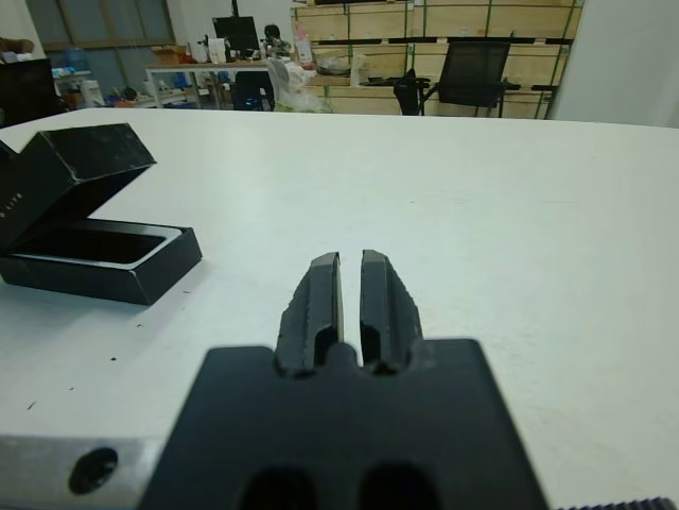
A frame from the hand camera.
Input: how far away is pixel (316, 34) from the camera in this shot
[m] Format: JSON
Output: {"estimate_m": 2.762}
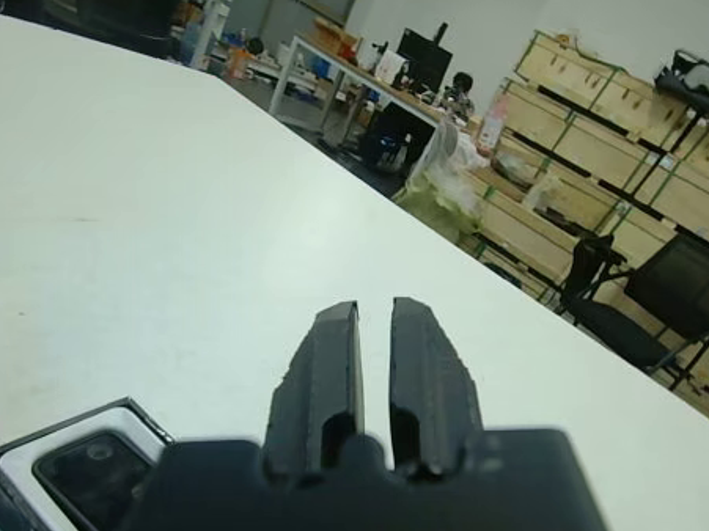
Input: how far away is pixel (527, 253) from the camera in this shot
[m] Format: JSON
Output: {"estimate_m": 2.629}
